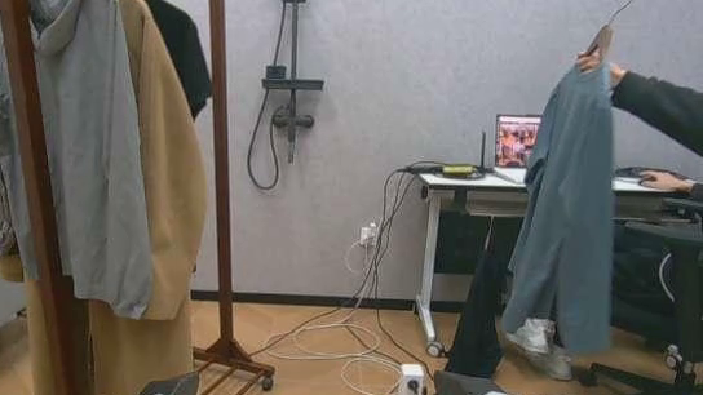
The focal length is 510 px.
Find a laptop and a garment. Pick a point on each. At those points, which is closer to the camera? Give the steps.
Laptop: pixel (518, 141), depth ≈ 217.3 cm
Garment: pixel (564, 211), depth ≈ 123.1 cm
Comparison: 123.1 < 217.3
Closer: garment
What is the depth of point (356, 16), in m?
2.263
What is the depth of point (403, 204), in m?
2.481
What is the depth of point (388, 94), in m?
2.349
